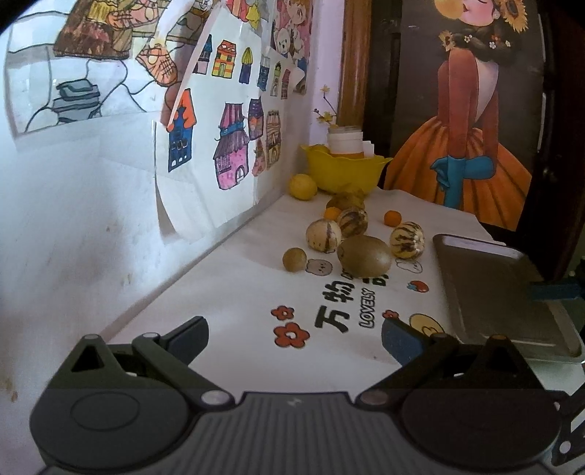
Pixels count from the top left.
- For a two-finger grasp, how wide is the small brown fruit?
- 29 mm
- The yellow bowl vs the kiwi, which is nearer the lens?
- the kiwi
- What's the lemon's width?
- 63 mm
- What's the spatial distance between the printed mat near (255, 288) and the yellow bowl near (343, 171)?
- 378 mm
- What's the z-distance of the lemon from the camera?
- 547 mm
